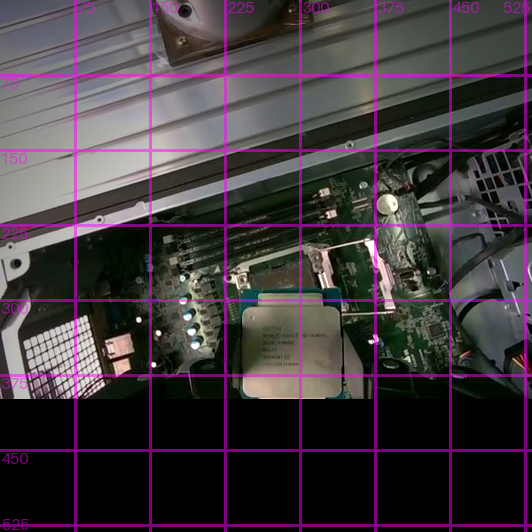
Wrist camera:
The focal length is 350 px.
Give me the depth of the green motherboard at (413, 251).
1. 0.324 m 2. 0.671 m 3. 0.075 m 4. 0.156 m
1.
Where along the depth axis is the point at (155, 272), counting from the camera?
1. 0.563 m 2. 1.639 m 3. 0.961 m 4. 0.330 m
4.
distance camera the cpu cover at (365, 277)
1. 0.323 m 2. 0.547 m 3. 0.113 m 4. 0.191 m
1.
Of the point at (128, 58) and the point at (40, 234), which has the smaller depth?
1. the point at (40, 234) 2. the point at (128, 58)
1.
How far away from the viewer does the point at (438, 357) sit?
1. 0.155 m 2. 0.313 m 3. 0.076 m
2.
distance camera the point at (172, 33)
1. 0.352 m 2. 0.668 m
1.
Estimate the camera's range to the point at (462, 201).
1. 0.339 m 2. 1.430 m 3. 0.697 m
1.
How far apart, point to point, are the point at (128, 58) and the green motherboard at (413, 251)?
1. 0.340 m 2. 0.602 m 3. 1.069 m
1.
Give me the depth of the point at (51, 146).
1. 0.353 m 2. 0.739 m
1.
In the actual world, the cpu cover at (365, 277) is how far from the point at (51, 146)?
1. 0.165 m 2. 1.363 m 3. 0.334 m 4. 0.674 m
3.
